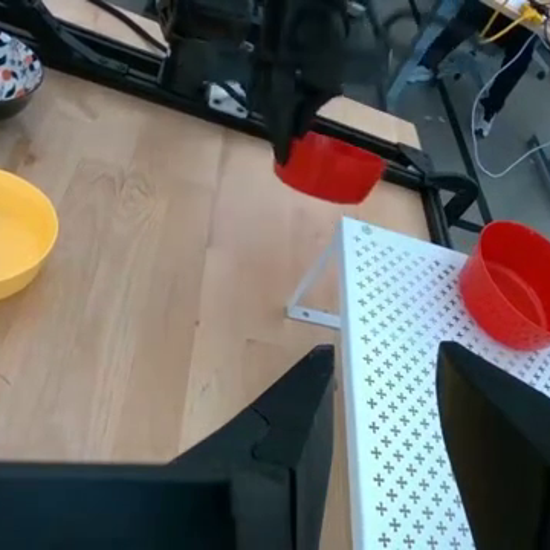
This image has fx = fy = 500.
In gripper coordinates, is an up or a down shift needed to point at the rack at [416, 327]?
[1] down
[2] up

[1]

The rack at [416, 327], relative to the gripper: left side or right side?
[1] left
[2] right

[2]

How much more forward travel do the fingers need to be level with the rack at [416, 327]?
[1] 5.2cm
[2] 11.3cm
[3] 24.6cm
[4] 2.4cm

[3]

